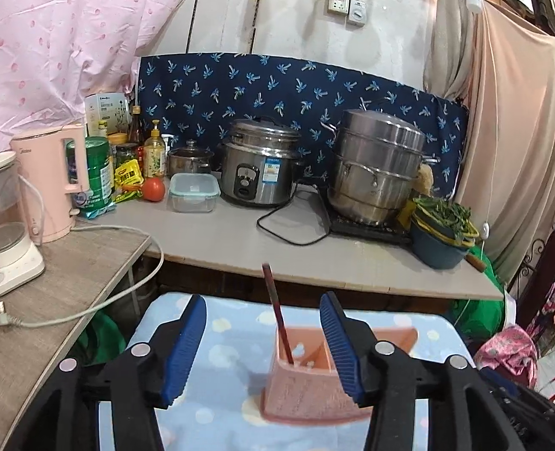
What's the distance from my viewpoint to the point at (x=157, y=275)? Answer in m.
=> About 0.700 metres.
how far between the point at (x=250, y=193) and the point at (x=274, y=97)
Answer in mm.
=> That's roughly 429 millimetres.
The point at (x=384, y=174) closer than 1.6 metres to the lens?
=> Yes
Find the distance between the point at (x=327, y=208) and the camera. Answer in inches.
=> I'd estimate 32.2 inches.
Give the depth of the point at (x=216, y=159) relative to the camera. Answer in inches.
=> Close to 41.2 inches.
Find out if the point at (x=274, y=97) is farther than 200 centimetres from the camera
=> No
